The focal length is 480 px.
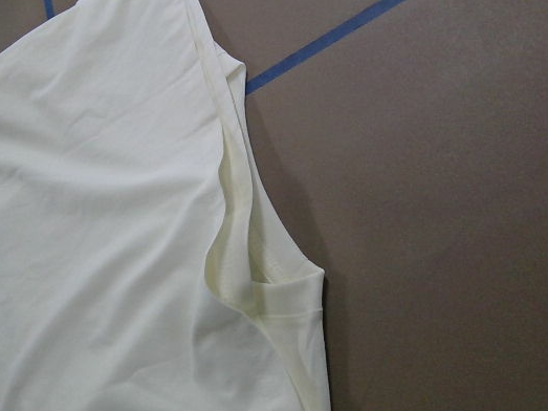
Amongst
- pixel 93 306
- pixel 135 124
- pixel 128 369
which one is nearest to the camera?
pixel 128 369

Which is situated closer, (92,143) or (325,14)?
(325,14)

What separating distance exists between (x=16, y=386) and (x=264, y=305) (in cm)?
22.4

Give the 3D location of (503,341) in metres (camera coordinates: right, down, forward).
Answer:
(0.115, 0.068, 0.250)

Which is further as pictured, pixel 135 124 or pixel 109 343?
pixel 135 124

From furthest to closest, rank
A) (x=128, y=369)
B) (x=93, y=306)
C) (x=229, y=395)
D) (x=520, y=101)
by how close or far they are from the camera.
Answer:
(x=93, y=306) > (x=128, y=369) > (x=229, y=395) > (x=520, y=101)

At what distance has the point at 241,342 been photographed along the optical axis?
304 millimetres

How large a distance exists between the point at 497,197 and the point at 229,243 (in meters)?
0.160

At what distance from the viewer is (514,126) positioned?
0.888 feet

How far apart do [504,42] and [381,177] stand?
0.103m

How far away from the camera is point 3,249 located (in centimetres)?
42.0

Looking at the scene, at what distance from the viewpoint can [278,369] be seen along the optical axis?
28.9 cm

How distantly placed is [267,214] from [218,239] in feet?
0.121

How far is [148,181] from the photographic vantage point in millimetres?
360

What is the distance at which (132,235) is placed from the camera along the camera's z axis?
1.172 feet

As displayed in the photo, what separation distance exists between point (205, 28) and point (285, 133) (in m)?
0.121

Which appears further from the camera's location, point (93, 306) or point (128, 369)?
point (93, 306)

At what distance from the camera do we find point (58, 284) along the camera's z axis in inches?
15.05

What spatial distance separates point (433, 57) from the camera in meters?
0.299

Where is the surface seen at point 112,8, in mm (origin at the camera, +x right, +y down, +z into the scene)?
(-147, -180, 433)

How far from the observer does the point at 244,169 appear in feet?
1.084

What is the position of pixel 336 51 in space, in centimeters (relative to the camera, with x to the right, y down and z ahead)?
(4.2, -10.4, 32.8)

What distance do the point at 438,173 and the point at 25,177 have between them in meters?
0.350
